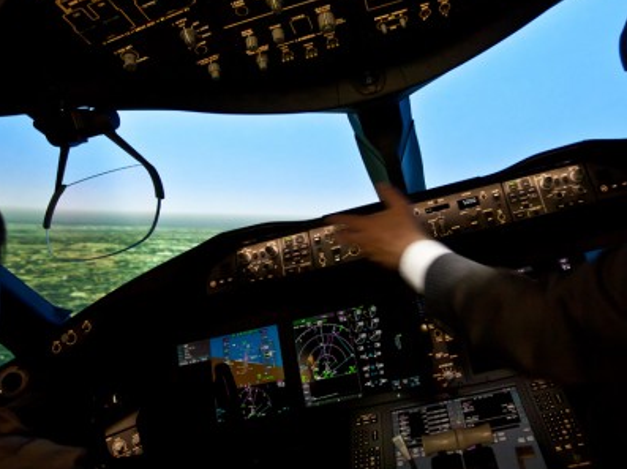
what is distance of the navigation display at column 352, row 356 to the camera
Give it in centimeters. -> 114.0 centimeters
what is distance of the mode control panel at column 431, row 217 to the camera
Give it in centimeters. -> 108.8 centimeters
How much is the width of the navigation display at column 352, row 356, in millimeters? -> 288 millimeters
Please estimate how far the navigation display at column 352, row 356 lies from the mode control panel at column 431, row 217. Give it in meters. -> 0.377 meters
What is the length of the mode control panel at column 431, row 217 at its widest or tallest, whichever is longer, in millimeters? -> 950 millimeters
